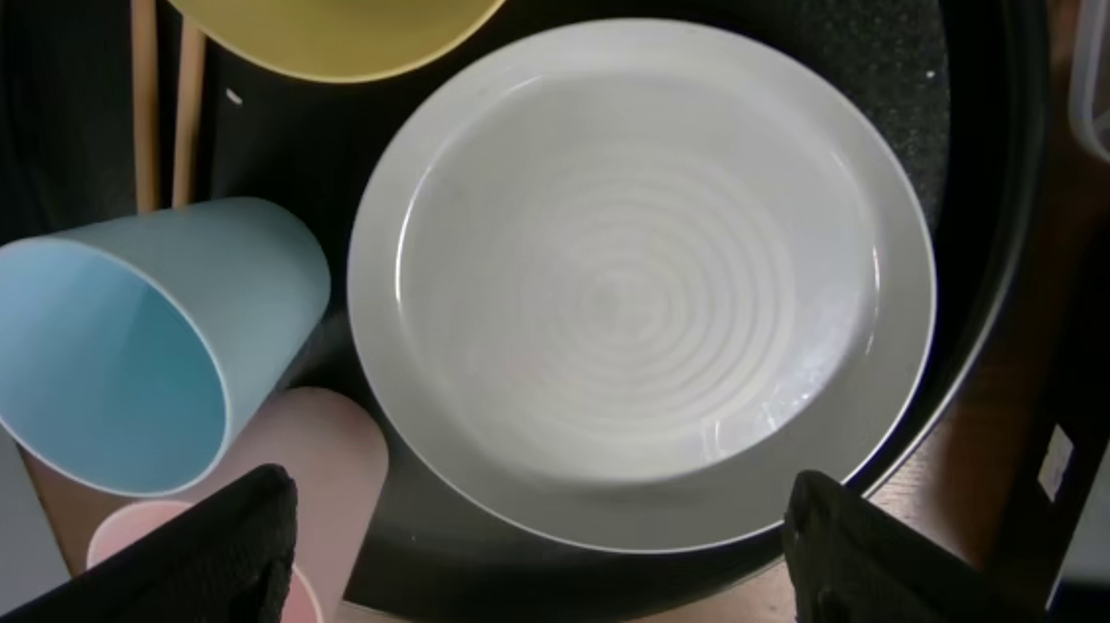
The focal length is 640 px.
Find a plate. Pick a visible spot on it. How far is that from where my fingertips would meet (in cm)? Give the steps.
Where the fingertips would meet: at (535, 501), depth ≈ 9.5 cm
Plate: at (645, 284), depth ≈ 22.1 cm
Ahead = object depth - fingertip depth = 22.1 - 9.5 = 12.6 cm
Right of the fingertips ≈ 3.8 cm
Down from the fingertips ≈ -2.9 cm
Straight-line distance = √(ahead² + right² + down²) = √(12.6² + 3.8² + (-2.9)²) = 13.5 cm
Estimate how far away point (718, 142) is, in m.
0.199
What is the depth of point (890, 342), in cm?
20.4
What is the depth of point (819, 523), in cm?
8.3
